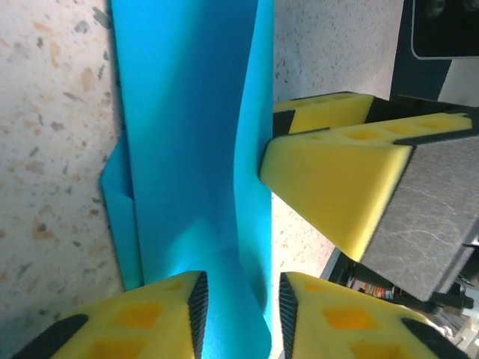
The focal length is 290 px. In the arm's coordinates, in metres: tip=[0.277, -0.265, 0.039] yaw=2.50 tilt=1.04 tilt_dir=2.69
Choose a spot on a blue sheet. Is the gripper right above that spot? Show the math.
Blue sheet: pixel (190, 209)
Spot straight below the gripper: (184, 262)
Error right in the picture ≈ 0.004 m
Error up in the picture ≈ 0.020 m
Picture right, in the arm's axes = (cos(yaw), sin(yaw)) = (cos(2.50), sin(2.50)) = (-0.801, 0.598)
Picture up, in the arm's axes = (-sin(yaw), cos(yaw)) = (-0.598, -0.801)
Move = error right * picture right + error up * picture up = 0.004 * (-0.801, 0.598) + 0.020 * (-0.598, -0.801) = (-0.015, -0.014) m
Goal = tip + move = (0.277, -0.265) + (-0.015, -0.014) = (0.262, -0.279) m
Distance to move = sqrt((-0.015)^2 + (-0.014)^2) = 0.021 m
Lined up (within 0.02 m)? 0.021 >= 0.02, so no
